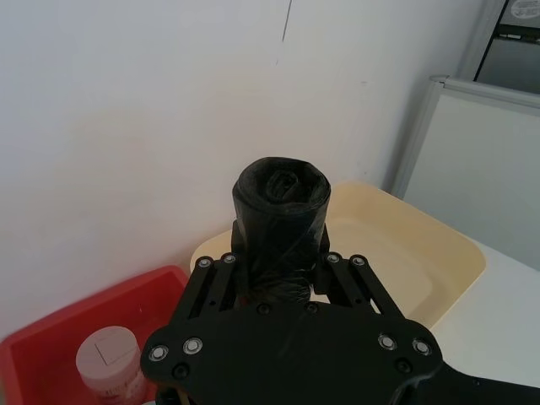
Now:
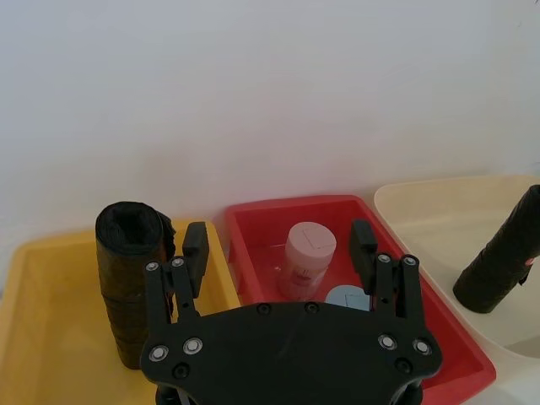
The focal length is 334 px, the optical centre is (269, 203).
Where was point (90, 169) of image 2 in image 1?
out of view
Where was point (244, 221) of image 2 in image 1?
[29, 348]
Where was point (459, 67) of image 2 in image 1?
[232, 113]
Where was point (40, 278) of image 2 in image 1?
out of view
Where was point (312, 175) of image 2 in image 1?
[107, 264]
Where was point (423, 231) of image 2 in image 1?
hidden
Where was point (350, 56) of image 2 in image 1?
[87, 139]
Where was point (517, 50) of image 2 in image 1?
[286, 84]
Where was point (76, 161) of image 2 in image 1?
out of view
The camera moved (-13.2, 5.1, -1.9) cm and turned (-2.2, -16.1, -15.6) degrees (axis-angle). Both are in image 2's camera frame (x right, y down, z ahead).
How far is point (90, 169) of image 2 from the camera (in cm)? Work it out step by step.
Match in image 1: out of view, so can't triangulate
Depth ≈ 29.2 cm
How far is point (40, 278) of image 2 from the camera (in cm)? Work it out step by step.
Match in image 1: out of view, so can't triangulate
Depth ≈ 31.6 cm
